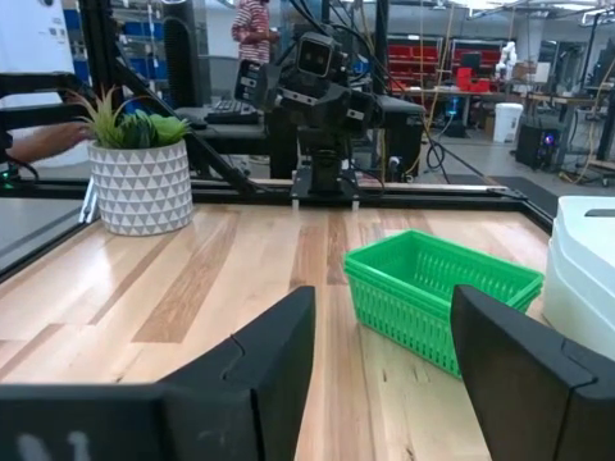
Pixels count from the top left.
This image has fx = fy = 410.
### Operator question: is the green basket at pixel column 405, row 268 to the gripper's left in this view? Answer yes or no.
No.

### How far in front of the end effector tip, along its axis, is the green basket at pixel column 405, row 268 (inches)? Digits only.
13.5

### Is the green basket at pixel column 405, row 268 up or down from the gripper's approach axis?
down

